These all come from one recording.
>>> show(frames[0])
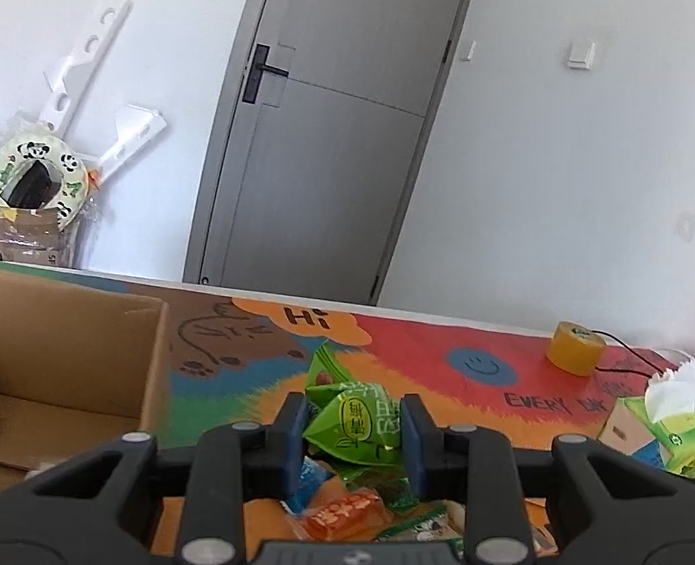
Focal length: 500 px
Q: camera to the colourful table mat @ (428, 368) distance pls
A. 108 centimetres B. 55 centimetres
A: B
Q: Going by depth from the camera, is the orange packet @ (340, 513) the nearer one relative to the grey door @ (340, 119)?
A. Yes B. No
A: A
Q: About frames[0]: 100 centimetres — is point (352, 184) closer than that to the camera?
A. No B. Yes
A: A
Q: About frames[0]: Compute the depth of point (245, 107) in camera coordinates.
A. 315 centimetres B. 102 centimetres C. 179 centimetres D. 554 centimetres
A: C
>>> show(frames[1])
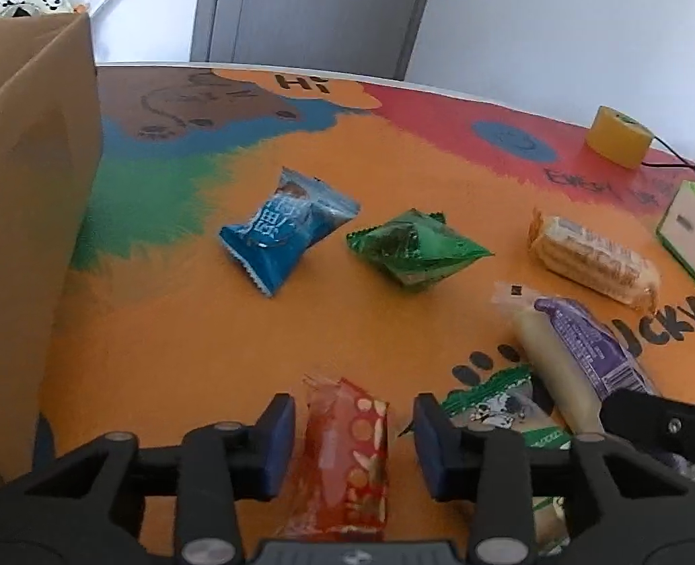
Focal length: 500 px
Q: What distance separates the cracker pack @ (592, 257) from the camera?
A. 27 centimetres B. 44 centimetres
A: A
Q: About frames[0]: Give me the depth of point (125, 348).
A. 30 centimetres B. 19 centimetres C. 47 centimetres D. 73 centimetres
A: A
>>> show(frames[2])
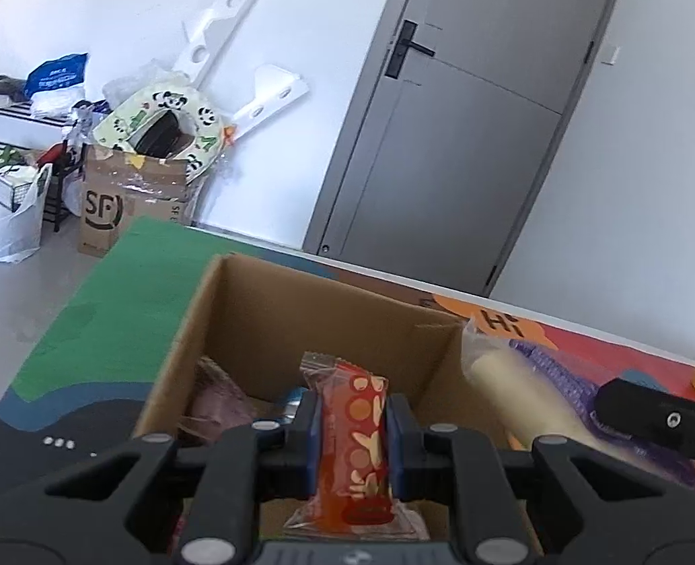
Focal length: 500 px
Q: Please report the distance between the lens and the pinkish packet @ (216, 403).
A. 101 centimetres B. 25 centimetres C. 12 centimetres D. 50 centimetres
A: B
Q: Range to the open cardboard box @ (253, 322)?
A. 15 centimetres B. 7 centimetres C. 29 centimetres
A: C
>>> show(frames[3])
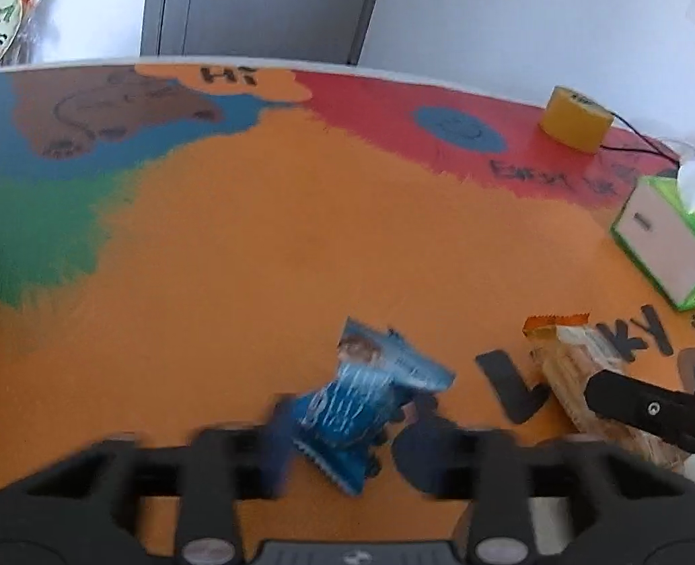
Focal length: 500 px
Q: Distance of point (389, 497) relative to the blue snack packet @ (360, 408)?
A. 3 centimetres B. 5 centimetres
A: B
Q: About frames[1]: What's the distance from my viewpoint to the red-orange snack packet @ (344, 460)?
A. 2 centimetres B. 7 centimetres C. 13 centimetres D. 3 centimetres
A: C
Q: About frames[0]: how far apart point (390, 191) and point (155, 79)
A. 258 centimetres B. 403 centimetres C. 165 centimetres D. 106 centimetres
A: D
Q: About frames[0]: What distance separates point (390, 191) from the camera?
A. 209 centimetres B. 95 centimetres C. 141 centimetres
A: A
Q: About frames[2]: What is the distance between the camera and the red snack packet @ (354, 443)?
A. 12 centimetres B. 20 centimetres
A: A
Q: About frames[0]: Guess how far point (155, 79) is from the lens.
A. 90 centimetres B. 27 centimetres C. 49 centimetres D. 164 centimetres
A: D
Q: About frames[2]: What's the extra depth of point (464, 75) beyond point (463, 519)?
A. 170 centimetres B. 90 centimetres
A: A
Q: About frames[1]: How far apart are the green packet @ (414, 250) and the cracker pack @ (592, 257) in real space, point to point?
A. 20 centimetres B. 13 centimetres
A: B
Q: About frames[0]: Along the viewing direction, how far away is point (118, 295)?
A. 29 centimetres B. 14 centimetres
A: A
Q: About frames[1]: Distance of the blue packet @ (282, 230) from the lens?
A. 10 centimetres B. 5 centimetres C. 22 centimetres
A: C
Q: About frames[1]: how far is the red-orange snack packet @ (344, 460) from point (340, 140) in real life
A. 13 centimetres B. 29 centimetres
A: B
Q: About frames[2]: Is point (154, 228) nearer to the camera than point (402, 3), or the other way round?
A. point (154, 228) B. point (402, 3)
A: A
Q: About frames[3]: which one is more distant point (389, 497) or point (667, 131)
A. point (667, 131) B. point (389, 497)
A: A
